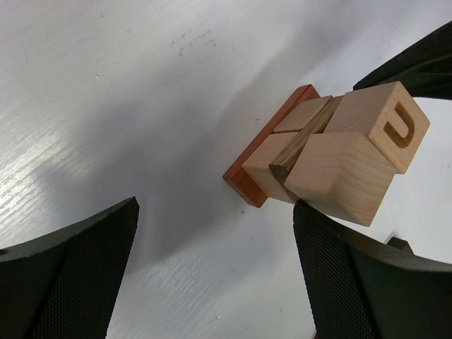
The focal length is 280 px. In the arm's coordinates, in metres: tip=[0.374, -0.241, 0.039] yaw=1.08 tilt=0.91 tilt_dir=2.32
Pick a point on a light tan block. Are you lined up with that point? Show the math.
Light tan block: pixel (341, 174)
Where the gripper would land if lowered straight down: (197, 197)
Offset right in the picture: about 0.032 m
Offset up in the picture: about 0.018 m
Picture right, in the arm's axes = (cos(yaw), sin(yaw)) = (cos(1.08), sin(1.08)) = (0.471, 0.882)
Picture up, in the arm's axes = (-sin(yaw), cos(yaw)) = (-0.882, 0.471)
Move = offset right * picture right + offset up * picture up = 0.032 * (0.471, 0.882) + 0.018 * (-0.882, 0.471) = (-0.001, 0.037) m
Goal = tip + move = (0.374, -0.241) + (-0.001, 0.037) = (0.373, -0.204) m
Distance to move = sqrt((-0.001)^2 + 0.037^2) = 0.037 m
Lined up (within 0.02 m)? 0.037 >= 0.02, so no
